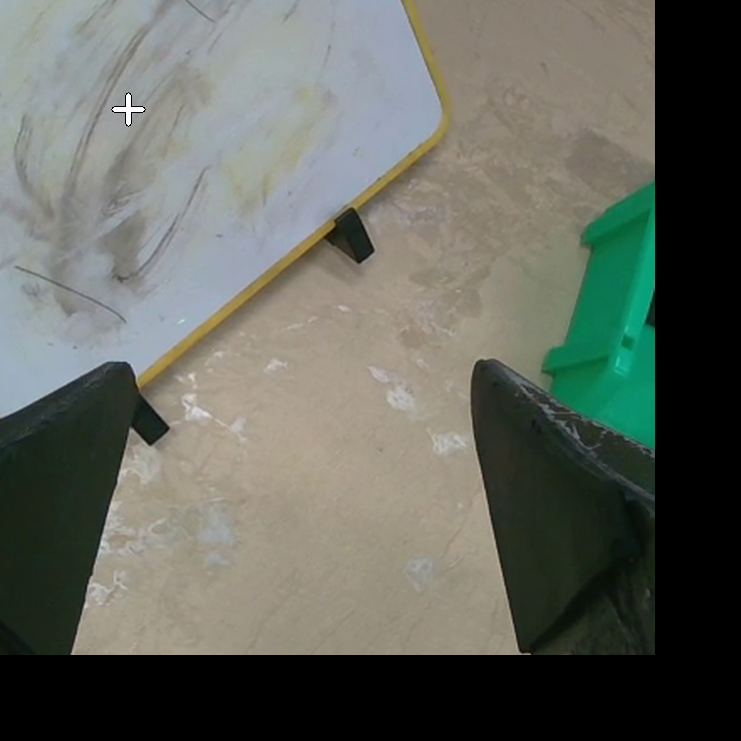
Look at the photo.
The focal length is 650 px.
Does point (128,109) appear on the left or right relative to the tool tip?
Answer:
left
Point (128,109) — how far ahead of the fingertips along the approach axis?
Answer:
approximately 16.5 cm
